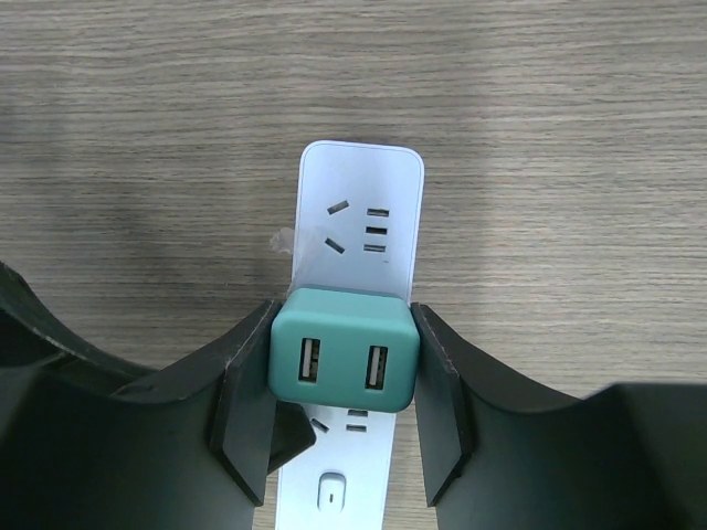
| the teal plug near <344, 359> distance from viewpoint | 11 centimetres |
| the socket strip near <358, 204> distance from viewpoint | 15 centimetres |
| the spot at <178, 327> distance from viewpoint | 20 centimetres |
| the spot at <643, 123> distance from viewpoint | 17 centimetres |
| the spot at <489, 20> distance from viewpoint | 17 centimetres |
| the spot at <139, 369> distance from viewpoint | 13 centimetres |
